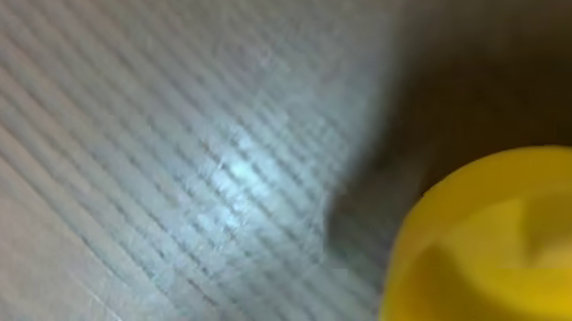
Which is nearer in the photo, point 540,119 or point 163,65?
point 540,119

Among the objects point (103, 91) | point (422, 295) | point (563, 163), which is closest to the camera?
point (563, 163)

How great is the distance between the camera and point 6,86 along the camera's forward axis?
14.1 centimetres

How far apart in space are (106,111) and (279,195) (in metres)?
0.05

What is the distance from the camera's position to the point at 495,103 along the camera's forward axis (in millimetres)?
108

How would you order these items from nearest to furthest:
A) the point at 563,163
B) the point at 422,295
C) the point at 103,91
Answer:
1. the point at 563,163
2. the point at 422,295
3. the point at 103,91

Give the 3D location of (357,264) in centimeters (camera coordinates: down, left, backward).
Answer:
(2.7, -1.9, -12.6)

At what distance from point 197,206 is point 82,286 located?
0.05 m

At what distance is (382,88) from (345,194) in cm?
2.7

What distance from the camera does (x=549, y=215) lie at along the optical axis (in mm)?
105

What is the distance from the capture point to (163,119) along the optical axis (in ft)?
0.43

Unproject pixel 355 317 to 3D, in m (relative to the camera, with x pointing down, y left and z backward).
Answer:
(0.042, -0.019, -0.129)

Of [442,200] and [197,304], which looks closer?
[442,200]

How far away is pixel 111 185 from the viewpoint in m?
0.14

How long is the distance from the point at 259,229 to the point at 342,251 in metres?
0.02

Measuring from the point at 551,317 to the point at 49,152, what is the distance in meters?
0.14

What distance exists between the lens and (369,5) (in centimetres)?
11.1

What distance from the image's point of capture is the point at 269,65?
0.12 meters

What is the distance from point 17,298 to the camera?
15.8 cm

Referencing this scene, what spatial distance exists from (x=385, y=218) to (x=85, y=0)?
89 mm

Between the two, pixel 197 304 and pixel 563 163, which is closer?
pixel 563 163

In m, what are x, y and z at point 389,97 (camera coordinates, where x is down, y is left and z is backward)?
(-0.014, -0.024, -0.114)

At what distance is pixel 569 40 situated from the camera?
3.97 inches
